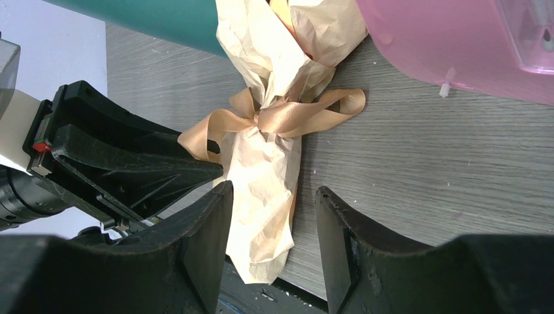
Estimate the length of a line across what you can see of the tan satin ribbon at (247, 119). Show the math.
Physical span: about 15.5 cm
Opposite edges: (178, 140), (355, 89)
Apparent span = sqrt((355 - 178)^2 + (140 - 89)^2) = 184 px
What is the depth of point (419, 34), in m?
0.131
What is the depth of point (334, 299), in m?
0.097
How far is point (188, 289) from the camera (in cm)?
7.6
